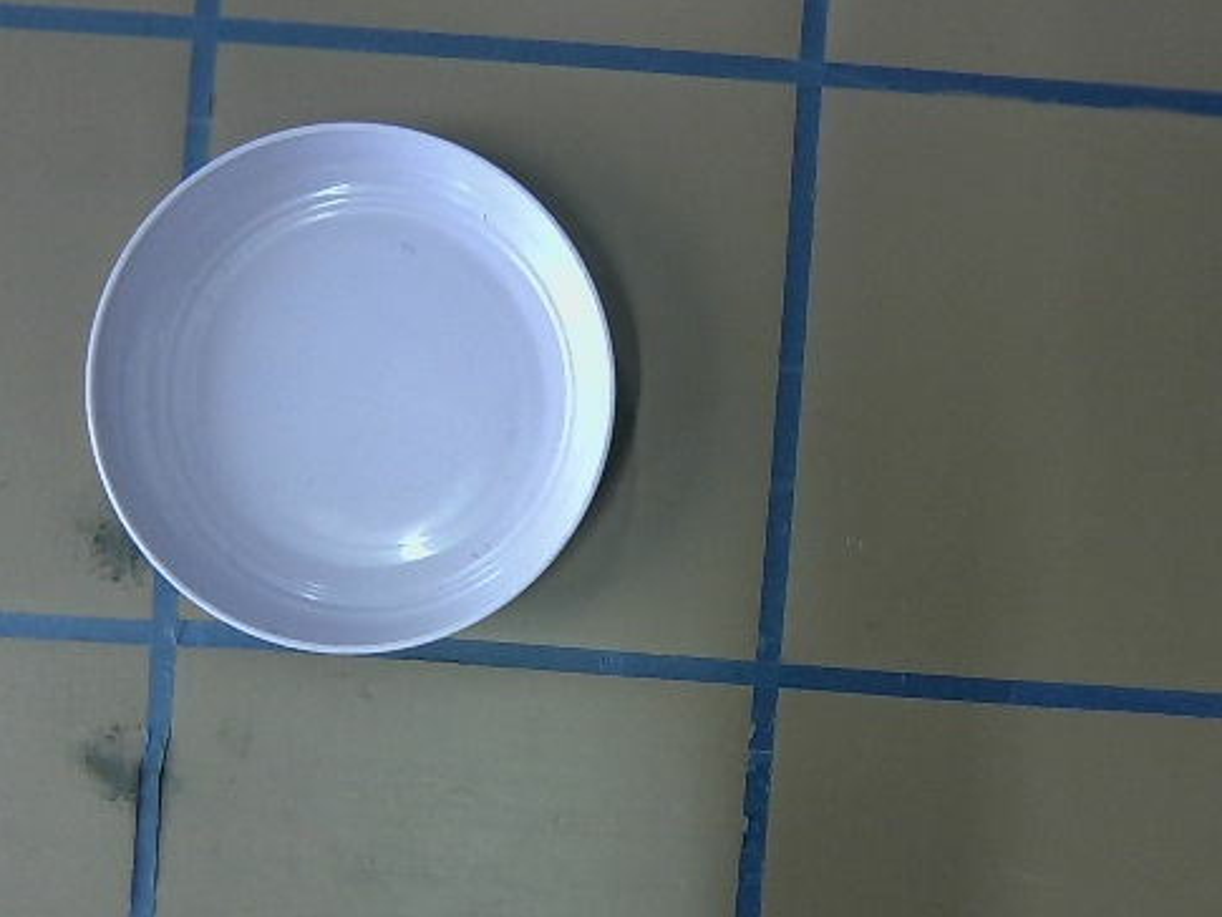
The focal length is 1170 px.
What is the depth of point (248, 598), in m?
0.444
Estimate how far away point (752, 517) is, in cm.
46.0
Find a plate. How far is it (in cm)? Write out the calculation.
Pixel: (351, 386)
Edges: (86, 387), (613, 387)
Size in the image = 613 - 86 = 527 px
Real size: about 19.7 cm
Depth = focal length * real size / size in the image = 1170 * 19.7 / 527 = 43.7 cm
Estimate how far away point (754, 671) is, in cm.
46.1
